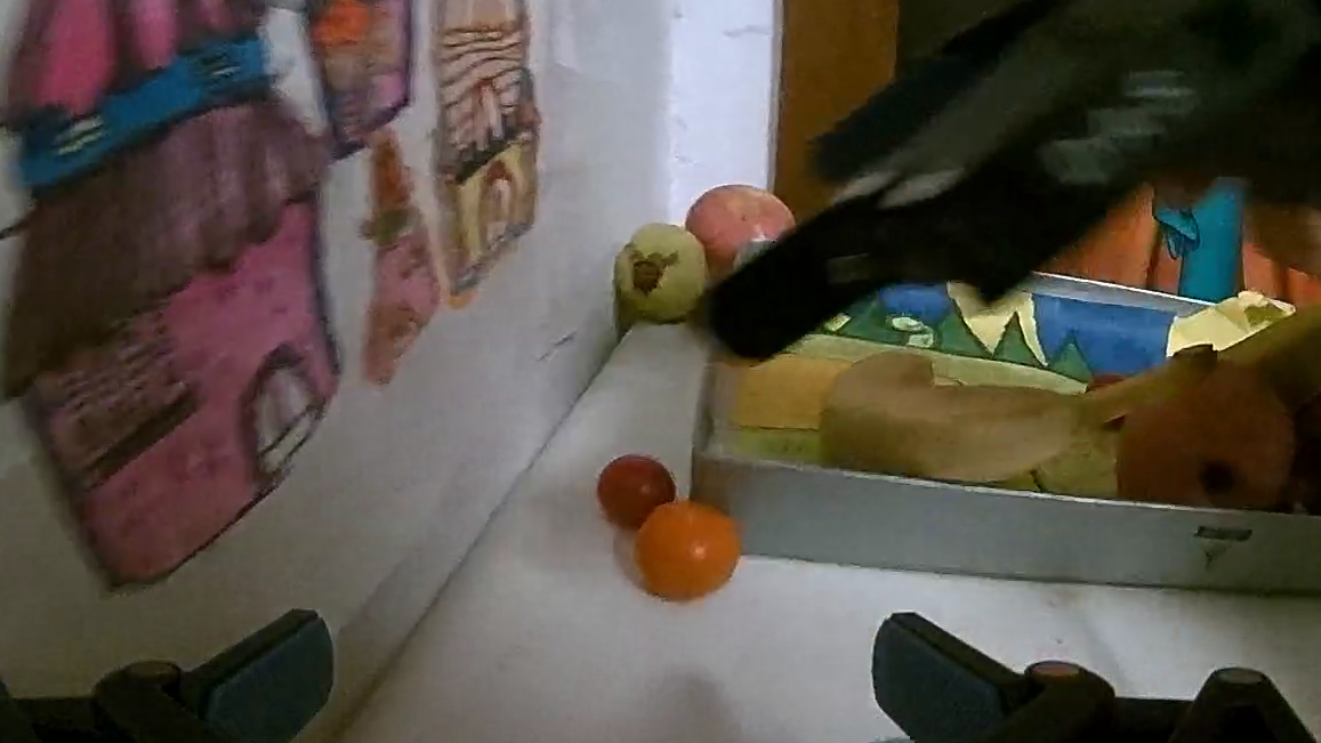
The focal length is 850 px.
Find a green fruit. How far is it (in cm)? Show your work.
Position in the image: (662, 269)
Endpoints: (655, 224), (665, 324)
Size in pixels = √((665 - 655)² + (324 - 224)²) = 100 px
Real size ≈ 5.3 cm
Distance = focal length · real size / size in pixels = 850 · 5.3 / 100 = 45.0 cm
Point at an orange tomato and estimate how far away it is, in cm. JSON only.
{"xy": [687, 550], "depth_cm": 24.6}
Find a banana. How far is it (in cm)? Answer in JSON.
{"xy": [950, 414], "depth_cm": 24.0}
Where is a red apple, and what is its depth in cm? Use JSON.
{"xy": [1207, 439], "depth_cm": 23.0}
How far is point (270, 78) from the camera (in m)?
0.140
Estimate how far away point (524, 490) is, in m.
0.307
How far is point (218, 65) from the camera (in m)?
0.127
